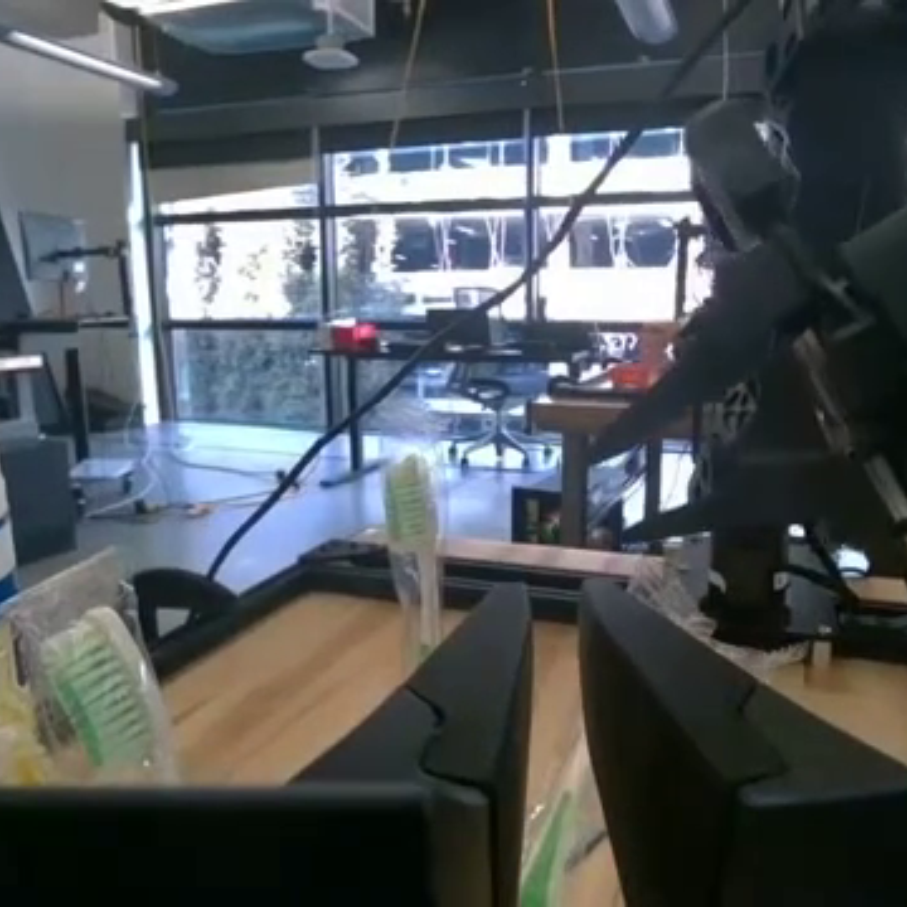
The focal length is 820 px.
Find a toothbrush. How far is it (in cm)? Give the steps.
Pixel: (96, 666)
Edges: (75, 626), (147, 770)
Size in the image = sqrt((147 - 75)**2 + (770 - 626)**2) = 161 px
Actual size ~ 3.2 cm
Depth = focal length * actual size / size in the image = 820 * 3.2 / 161 = 16.3 cm
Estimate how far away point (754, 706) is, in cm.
7.0
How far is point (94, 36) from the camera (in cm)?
474.7
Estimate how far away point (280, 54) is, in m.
4.860
